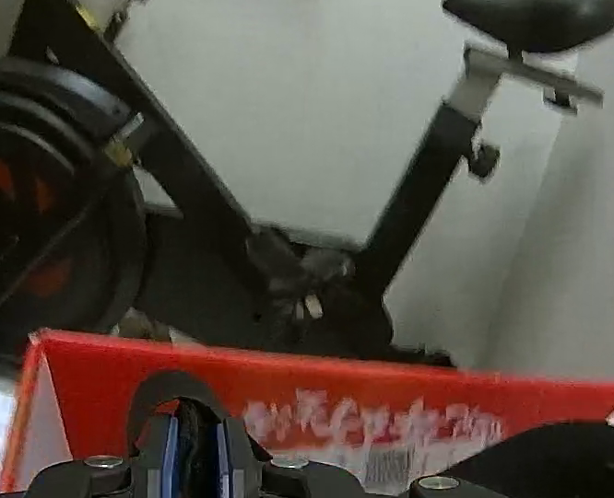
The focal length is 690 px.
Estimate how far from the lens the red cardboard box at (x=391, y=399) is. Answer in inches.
12.0 inches
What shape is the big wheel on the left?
The wheel is round, like a disc.
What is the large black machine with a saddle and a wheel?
An exercise bike.
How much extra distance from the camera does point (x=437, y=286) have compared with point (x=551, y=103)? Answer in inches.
16.2 inches
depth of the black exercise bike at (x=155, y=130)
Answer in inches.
36.7 inches
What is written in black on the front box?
The writing on the box is whitish, not black.
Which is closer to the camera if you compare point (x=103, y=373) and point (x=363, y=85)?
point (x=103, y=373)
